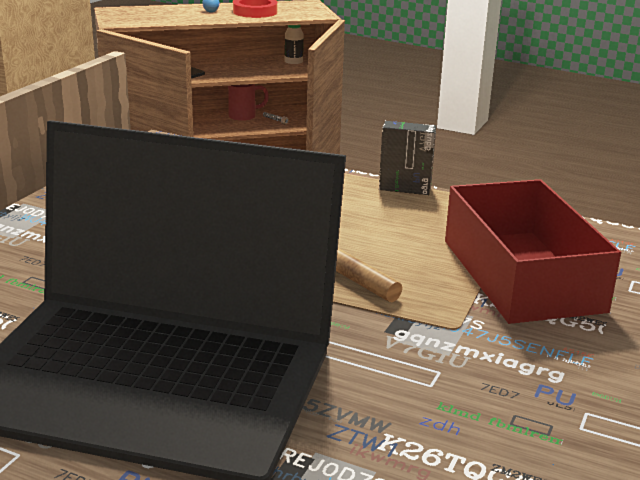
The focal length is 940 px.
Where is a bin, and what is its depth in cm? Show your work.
Position in the image: (531, 236)
Edges: (456, 256), (612, 245)
Apparent size = √((612 − 456)² + (256 − 245)²) = 156 px
Real size ≈ 19.2 cm
Depth = focal length × real size / apparent size = 940 × 19.2 / 156 = 115.7 cm
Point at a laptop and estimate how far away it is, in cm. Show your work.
Position in the image: (176, 300)
Edges: (44, 289), (330, 322)
Apparent size = √((330 − 44)² + (322 − 289)²) = 288 px
Real size ≈ 31.8 cm
Depth = focal length × real size / apparent size = 940 × 31.8 / 288 = 103.8 cm
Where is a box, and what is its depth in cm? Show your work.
Position in the image: (407, 157)
Edges: (403, 192), (409, 123)
Apparent size = √((409 − 403)² + (192 − 123)²) = 69 px
Real size ≈ 10.0 cm
Depth = focal length × real size / apparent size = 940 × 10.0 / 69 = 136.2 cm
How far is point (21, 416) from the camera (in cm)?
84.0
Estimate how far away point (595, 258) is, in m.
1.01
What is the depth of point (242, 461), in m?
0.79
